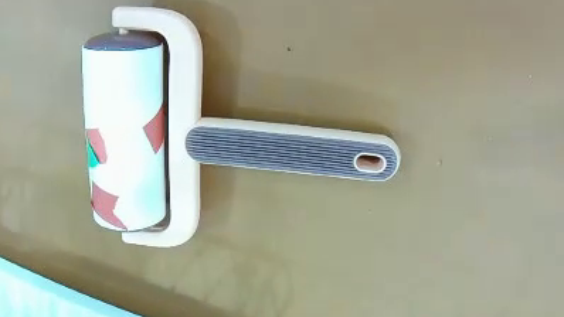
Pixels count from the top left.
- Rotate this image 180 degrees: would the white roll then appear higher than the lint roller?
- no
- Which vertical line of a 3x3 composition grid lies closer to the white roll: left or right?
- left
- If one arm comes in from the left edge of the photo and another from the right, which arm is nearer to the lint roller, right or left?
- left
